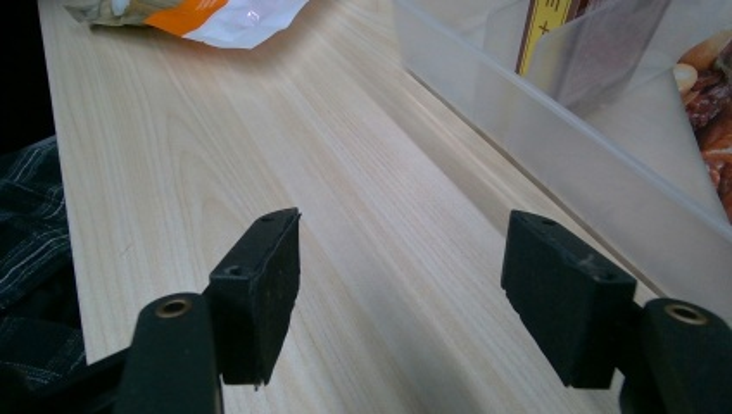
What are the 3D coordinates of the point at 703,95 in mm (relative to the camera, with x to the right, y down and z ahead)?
(167, -55, 184)

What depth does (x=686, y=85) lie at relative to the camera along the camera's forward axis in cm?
19.5

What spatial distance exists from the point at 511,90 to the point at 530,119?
14 millimetres

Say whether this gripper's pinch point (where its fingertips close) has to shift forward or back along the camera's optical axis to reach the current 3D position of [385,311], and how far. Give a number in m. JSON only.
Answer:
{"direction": "forward", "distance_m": 0.039}

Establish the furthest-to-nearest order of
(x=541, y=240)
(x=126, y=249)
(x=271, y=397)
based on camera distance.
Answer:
(x=126, y=249)
(x=271, y=397)
(x=541, y=240)

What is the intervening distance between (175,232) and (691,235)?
8.17 inches

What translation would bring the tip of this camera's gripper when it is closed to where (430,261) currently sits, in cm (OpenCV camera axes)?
(1.9, 1.7, 4.9)

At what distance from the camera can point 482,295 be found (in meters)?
0.150

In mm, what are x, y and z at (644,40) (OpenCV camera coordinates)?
(130, -77, 173)

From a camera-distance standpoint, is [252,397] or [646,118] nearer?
[252,397]

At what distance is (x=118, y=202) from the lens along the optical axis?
20.4 cm

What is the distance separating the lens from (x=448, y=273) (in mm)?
157

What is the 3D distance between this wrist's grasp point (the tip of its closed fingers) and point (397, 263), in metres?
0.054

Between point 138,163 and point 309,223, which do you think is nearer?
point 309,223

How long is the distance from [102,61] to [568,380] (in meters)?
0.358

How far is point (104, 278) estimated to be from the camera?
0.579 feet

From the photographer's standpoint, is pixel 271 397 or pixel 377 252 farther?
pixel 377 252

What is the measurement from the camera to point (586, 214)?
0.509 ft

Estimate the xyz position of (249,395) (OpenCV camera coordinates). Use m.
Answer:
(-0.043, 0.071, 0.139)

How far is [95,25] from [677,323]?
16.88 inches

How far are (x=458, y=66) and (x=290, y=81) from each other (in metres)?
0.118

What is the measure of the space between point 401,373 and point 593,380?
7.7 centimetres

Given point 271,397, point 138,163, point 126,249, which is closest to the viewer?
point 271,397

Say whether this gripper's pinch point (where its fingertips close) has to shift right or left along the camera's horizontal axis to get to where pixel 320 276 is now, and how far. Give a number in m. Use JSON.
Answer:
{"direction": "left", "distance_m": 0.029}

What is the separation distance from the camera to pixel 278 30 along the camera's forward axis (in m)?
0.259

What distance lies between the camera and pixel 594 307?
0.221ft

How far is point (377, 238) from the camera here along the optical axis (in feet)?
0.559
